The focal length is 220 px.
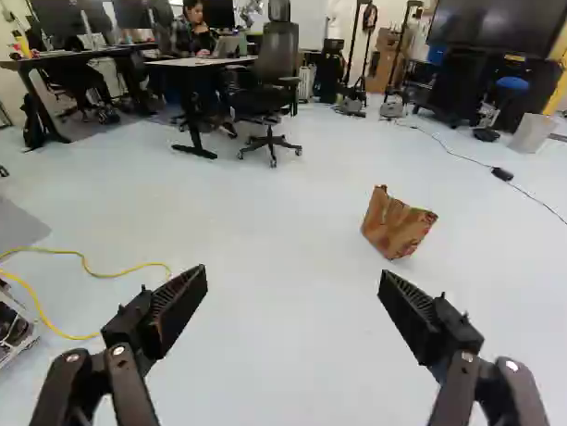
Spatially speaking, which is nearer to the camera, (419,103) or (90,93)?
(90,93)

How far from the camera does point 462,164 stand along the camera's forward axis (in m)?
2.272

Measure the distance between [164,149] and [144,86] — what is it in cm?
203.1

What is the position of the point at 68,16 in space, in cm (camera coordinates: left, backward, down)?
(186.7, -194.8, -171.1)

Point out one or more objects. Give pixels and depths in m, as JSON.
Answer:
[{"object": "creased brown paper bag", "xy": [395, 227], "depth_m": 1.219}, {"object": "smooth pale-blue floor", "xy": [284, 371], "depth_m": 0.825}]

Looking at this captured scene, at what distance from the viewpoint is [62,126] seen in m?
3.051

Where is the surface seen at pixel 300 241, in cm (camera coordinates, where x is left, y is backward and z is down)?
(-10.5, -139.8, 18.1)

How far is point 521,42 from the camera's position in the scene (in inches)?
93.04

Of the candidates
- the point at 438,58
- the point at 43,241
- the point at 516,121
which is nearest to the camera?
the point at 43,241

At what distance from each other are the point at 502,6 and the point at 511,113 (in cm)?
136.2

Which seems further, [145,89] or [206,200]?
[145,89]

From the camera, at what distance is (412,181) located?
1.987 m

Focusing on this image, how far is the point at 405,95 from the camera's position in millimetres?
3576

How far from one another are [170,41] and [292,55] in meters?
1.381

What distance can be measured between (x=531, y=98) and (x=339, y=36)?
9.908 feet

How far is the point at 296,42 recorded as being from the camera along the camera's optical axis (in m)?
2.058

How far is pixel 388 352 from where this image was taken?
87.4 centimetres

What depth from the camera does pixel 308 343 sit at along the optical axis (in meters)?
0.909
